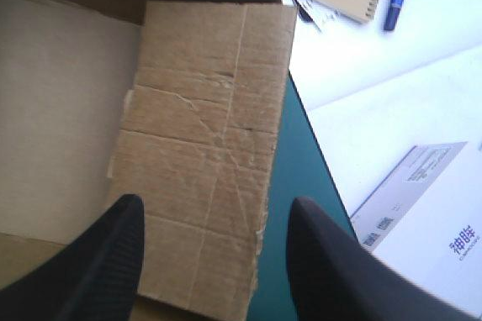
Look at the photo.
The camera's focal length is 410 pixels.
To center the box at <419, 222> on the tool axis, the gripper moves 176 millimeters right and 139 millimeters down.
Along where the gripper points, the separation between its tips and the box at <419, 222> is 201 millimeters.
